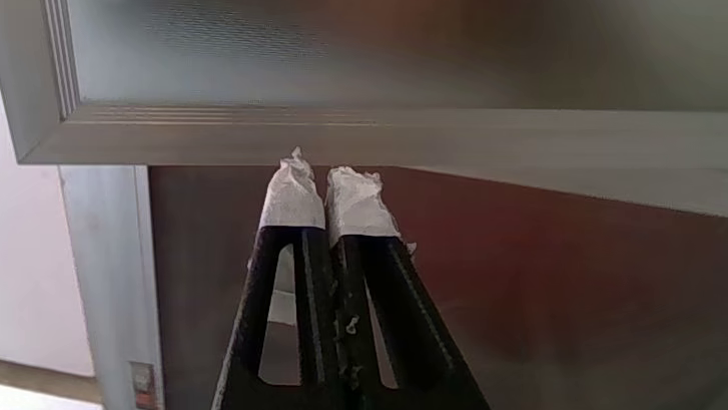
### Depth of the spot at pixel <491, 93> from the viewer, in centimeters? Round it.
Close to 31 centimeters.

### Looking at this photo, what's the depth of the spot at pixel <346, 135>, in centimeters? Round it.
Roughly 31 centimeters.

### I'd like the distance from the camera to the spot at pixel <101, 331>. I need it in centimeters. Round it.
It's roughly 60 centimeters from the lens.

